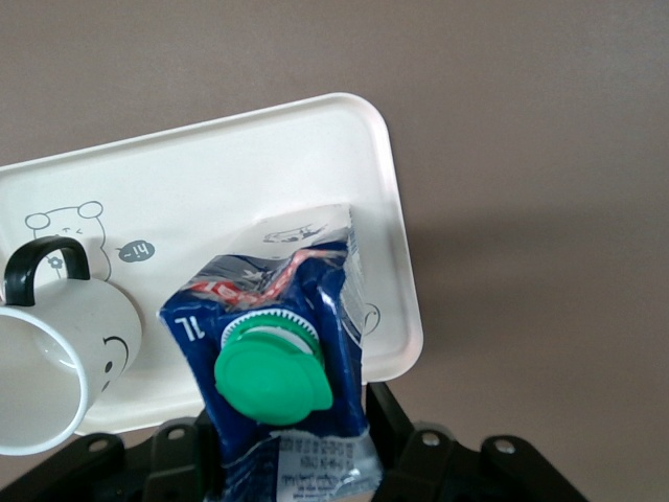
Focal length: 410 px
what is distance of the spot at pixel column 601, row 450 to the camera About 35cm
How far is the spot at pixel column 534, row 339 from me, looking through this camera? About 33cm
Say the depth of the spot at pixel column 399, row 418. About 12cm
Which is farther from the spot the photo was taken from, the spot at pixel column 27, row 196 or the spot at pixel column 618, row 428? The spot at pixel column 618, row 428
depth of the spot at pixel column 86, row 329 About 25cm
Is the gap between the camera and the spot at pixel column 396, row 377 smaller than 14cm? No
